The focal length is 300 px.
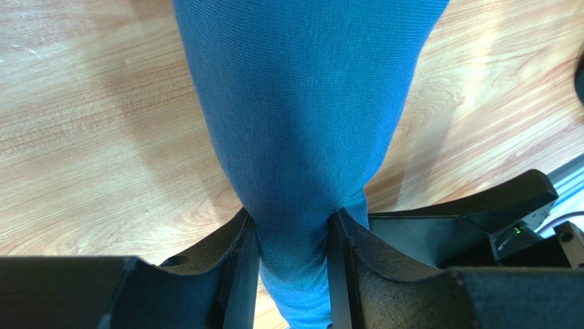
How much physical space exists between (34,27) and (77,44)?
1.0 cm

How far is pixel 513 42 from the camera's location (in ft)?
0.65

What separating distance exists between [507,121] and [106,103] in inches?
11.50

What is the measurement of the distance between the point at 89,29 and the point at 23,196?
0.07 m

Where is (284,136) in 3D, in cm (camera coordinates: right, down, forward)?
(-0.4, -1.1, 10.1)

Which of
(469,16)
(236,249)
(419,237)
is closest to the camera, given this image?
(236,249)

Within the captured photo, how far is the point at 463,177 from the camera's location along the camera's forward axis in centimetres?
27.0

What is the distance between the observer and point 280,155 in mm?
105

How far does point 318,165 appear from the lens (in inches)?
4.35

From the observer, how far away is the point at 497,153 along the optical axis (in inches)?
10.92

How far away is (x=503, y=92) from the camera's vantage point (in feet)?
0.74

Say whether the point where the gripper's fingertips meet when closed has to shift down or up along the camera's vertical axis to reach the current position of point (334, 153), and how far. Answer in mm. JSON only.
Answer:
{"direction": "up", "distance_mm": 24}

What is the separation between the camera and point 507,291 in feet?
0.10

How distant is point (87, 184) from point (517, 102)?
0.30 meters

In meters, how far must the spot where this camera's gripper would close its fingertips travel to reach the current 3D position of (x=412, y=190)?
0.13

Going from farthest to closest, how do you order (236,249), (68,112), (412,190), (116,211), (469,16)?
(412,190) > (469,16) > (116,211) > (68,112) > (236,249)

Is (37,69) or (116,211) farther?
(116,211)

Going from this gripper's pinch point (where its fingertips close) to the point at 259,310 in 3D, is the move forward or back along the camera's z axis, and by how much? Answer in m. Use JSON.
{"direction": "forward", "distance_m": 0.079}

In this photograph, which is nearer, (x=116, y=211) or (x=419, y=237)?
(x=116, y=211)

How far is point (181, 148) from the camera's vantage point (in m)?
0.13

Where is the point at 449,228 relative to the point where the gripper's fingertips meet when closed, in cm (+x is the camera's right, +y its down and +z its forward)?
(10.5, 2.3, 5.1)

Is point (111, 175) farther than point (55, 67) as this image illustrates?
Yes

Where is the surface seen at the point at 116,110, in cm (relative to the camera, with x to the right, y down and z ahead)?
(-6.7, -2.1, 10.9)

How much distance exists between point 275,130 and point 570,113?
1.195ft

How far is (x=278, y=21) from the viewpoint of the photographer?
82mm

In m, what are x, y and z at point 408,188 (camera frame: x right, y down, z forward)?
(0.088, 0.017, 0.235)

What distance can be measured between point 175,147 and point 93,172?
32mm
